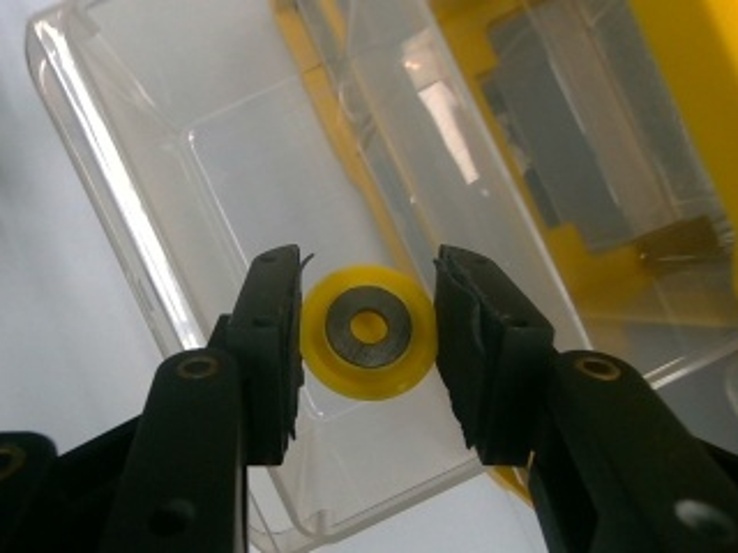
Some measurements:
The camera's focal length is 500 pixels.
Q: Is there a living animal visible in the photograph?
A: No, there is no living animal visible in the photograph.
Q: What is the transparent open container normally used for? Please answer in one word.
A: Storage
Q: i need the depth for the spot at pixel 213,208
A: 37.7 cm from the camera.
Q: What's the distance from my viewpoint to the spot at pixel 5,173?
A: I'd say 35.2 cm.
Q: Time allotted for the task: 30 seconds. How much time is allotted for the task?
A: 30 seconds
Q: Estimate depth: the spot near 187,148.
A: Around 37.6 cm.
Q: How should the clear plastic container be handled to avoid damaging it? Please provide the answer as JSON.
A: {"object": "clear plastic container", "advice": ["Grip it gently by its outer walls", "Avoid squeezing it hard, as rigid plastic may crack", "Keep it away from abrasive surfaces to prevent scratches"]}
